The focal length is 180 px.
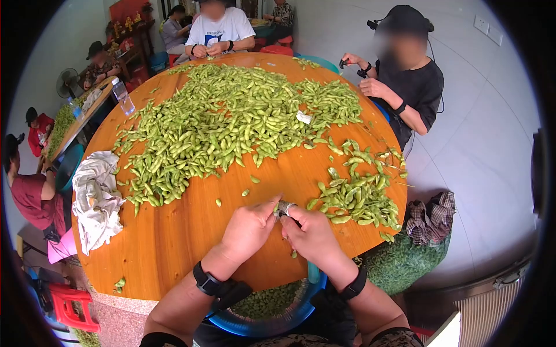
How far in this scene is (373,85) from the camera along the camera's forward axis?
0.571m

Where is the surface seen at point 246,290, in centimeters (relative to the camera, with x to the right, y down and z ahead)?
(-4.9, 20.6, 25.9)

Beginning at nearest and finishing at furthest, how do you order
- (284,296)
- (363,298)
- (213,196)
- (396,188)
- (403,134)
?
(363,298) → (213,196) → (396,188) → (284,296) → (403,134)

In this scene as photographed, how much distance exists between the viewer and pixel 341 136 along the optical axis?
0.506 metres

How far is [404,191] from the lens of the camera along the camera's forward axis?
417 mm

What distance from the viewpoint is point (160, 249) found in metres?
0.297

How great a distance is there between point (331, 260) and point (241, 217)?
0.499ft

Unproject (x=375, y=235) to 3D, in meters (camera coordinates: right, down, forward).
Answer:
(0.233, 0.145, 0.345)

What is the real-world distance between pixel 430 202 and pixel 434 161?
0.769 ft

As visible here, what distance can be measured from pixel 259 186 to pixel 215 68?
2.069 ft

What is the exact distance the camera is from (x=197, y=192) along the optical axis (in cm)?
38.4

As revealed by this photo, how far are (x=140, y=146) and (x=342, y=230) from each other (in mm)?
626

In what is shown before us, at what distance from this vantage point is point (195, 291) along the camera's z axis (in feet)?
0.708

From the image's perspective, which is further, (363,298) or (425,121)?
(425,121)

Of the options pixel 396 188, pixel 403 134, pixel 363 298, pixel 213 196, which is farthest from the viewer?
pixel 403 134

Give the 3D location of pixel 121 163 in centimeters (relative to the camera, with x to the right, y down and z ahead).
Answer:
(-48.5, -3.1, 40.6)

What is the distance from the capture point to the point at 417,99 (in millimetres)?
540

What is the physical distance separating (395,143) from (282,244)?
0.517 meters

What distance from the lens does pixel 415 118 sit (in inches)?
22.11

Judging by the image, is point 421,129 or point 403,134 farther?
point 403,134

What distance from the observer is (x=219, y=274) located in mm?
236

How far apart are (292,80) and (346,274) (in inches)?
28.88

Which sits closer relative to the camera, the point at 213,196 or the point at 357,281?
the point at 357,281
